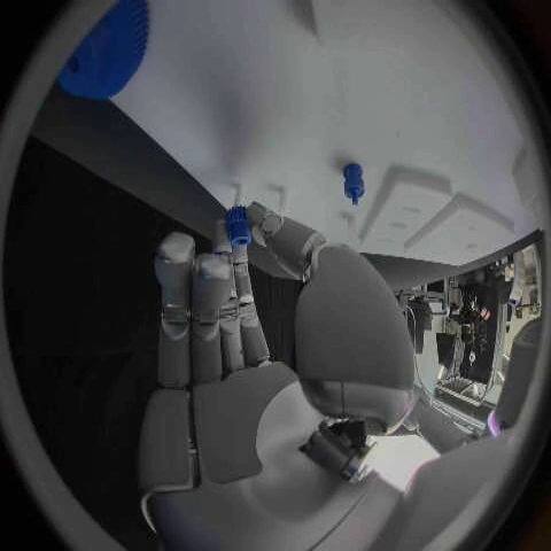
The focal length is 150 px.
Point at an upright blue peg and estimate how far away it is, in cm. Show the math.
Location: (352, 179)
Endpoints: (352, 163), (355, 204)
Size in pixels = sqrt((355 - 352)^2 + (204 - 163)^2) = 41 px
True size ≈ 2.3 cm
Depth = focal length * true size / size in pixels = 150 * 2.3 / 41 = 8.4 cm
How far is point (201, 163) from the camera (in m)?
0.106
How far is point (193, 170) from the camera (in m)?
0.113
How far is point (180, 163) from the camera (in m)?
0.106
